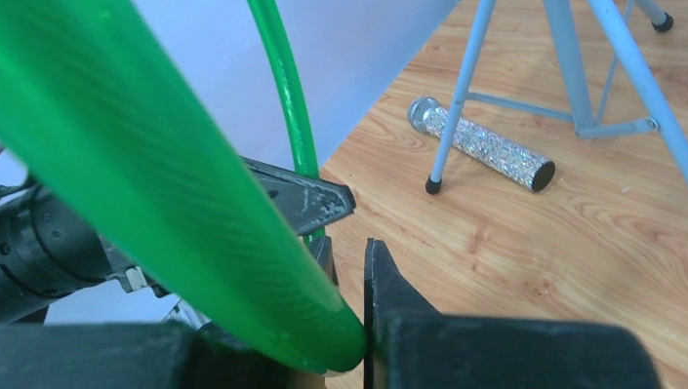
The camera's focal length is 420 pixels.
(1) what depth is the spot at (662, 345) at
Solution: The spot at (662, 345) sits about 33.2 cm away.
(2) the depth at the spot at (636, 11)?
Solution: Depth: 53.0 cm.
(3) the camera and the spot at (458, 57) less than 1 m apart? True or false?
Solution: true
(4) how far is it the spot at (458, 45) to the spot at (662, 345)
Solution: It's about 52.7 cm.
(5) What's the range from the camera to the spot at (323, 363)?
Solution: The depth is 6.5 cm.
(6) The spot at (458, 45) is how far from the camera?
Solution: Its depth is about 69.5 cm.
